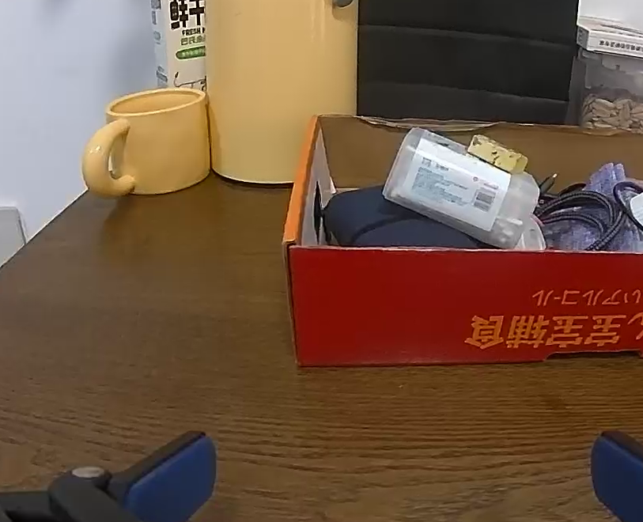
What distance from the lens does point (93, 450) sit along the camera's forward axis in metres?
0.257

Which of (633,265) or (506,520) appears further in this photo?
(633,265)

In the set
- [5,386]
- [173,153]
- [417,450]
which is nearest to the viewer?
[417,450]

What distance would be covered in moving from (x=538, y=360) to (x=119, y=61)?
0.705 metres

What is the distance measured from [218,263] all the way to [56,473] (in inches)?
7.70

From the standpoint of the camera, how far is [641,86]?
1.767 feet

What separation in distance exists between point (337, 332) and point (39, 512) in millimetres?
213

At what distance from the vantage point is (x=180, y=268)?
0.404 metres

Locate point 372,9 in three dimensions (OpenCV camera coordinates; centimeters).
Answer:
(4.8, -26.6, 58.3)

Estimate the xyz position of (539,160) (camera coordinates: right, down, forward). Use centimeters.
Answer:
(18.2, -8.7, 47.1)

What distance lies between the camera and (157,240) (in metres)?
0.444

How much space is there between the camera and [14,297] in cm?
37.8

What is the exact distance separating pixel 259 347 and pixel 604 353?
0.631 feet

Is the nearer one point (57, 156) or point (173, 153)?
point (173, 153)

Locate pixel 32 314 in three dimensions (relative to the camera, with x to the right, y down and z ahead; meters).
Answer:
(-0.194, 0.033, 0.359)

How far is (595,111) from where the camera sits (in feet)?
1.864

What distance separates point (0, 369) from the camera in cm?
30.9

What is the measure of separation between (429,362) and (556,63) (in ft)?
1.361

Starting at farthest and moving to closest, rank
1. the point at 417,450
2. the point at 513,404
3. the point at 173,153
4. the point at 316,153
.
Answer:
the point at 173,153
the point at 316,153
the point at 513,404
the point at 417,450

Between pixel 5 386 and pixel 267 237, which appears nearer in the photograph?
pixel 5 386

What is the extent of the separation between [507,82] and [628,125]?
0.140m

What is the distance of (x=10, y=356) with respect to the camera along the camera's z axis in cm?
32.0

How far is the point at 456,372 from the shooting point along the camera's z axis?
0.973 feet
